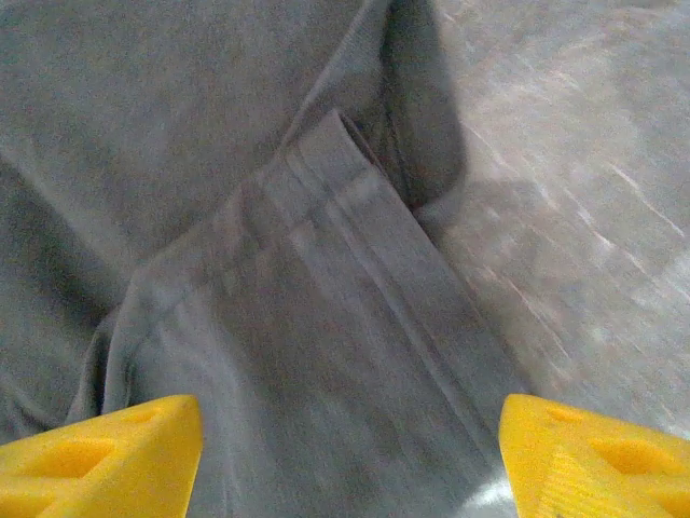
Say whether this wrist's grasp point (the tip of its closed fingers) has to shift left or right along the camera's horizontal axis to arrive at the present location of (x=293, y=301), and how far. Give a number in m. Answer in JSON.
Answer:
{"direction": "left", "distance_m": 0.020}

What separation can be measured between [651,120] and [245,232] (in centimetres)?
13.3

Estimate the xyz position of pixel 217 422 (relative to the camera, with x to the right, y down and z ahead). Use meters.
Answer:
(-0.048, 0.061, 0.153)

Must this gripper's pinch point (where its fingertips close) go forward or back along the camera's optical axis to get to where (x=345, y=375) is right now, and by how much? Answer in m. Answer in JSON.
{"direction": "forward", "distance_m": 0.053}

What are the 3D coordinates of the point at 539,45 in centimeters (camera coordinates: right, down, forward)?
(5.7, -6.3, 12.5)

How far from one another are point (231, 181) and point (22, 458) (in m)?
0.11

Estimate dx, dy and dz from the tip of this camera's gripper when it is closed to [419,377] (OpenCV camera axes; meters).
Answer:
(0.023, 0.006, 0.048)

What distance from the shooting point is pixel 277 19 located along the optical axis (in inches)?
5.90

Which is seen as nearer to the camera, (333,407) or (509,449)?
(509,449)

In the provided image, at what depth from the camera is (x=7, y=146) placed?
7.71 inches

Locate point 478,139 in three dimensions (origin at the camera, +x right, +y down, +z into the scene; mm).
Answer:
(41, -37, 133)

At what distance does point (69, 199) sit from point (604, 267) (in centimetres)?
21.2

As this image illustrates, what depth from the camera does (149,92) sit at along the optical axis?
6.69 inches

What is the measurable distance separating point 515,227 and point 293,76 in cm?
9.3

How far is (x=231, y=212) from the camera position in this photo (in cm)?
15.6

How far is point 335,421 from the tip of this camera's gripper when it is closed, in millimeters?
56

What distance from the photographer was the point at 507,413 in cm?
9.0

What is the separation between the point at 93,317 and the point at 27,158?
0.08 metres

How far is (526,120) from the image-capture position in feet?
0.42

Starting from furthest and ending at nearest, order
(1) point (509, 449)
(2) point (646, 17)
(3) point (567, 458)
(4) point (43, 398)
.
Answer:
(4) point (43, 398) > (2) point (646, 17) > (1) point (509, 449) > (3) point (567, 458)

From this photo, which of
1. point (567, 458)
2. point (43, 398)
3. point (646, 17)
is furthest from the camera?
point (43, 398)

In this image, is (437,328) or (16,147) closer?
(437,328)

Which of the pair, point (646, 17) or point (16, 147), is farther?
point (16, 147)

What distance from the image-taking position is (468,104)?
0.13 metres

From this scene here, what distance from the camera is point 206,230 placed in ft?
0.52

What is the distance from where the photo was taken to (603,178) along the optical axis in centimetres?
12.3

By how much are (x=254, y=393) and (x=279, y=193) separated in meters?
0.07
